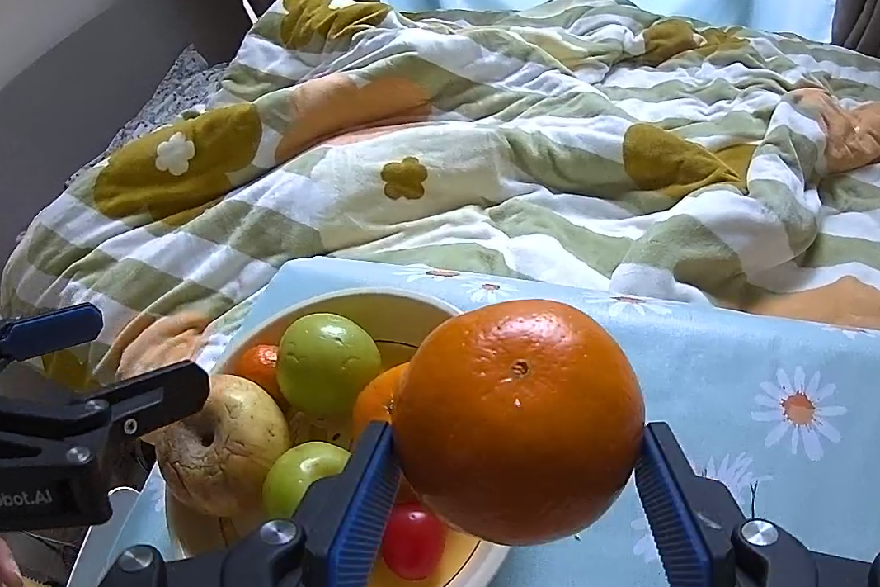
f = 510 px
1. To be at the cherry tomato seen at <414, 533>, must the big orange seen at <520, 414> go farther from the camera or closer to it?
farther
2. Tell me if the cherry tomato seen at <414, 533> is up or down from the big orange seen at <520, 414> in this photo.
down
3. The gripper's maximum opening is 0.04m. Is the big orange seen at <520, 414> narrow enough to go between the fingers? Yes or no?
no
